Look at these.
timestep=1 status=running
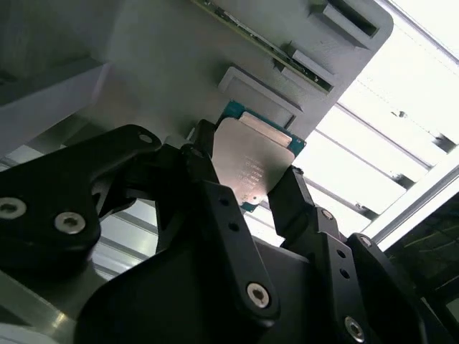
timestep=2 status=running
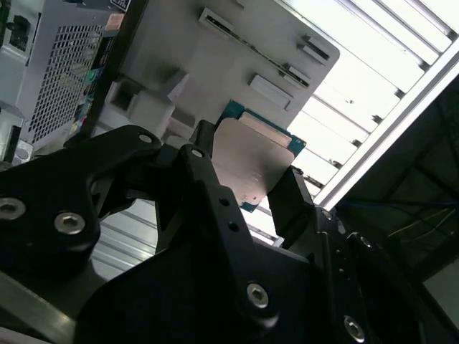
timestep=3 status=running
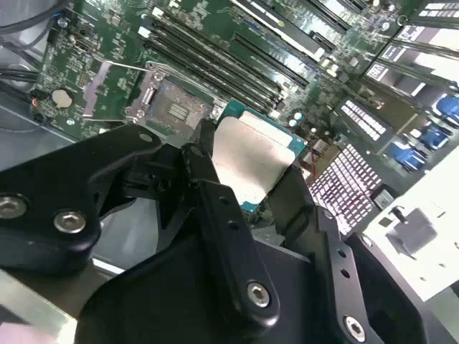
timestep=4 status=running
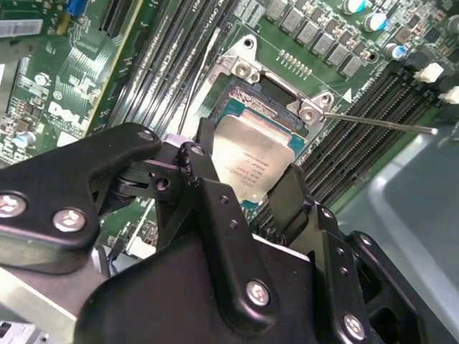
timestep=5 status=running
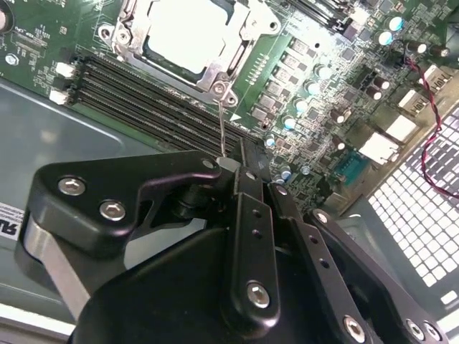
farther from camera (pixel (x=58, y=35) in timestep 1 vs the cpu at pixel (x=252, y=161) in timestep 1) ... Pixel (x=58, y=35) in timestep 1.
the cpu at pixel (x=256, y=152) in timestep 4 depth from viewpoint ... 14 cm.
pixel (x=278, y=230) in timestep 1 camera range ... 13 cm.
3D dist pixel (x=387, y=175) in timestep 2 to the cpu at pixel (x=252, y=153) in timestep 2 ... 134 cm.
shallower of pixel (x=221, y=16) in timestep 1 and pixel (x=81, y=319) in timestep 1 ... Pixel (x=81, y=319) in timestep 1.
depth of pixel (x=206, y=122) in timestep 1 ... 14 cm.
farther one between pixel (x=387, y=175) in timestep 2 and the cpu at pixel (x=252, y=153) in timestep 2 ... Pixel (x=387, y=175) in timestep 2.
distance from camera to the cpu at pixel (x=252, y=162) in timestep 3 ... 14 cm.
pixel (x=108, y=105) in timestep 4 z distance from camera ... 16 cm.
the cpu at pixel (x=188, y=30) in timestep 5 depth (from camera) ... 18 cm.
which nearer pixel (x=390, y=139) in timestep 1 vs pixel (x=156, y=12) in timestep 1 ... Pixel (x=156, y=12) in timestep 1.
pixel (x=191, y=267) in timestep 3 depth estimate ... 7 cm.
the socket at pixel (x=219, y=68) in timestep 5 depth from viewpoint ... 19 cm.
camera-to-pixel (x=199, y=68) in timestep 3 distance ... 29 cm.
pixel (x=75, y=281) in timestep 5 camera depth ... 6 cm.
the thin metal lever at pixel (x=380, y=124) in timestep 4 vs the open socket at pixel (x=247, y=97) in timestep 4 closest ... The thin metal lever.
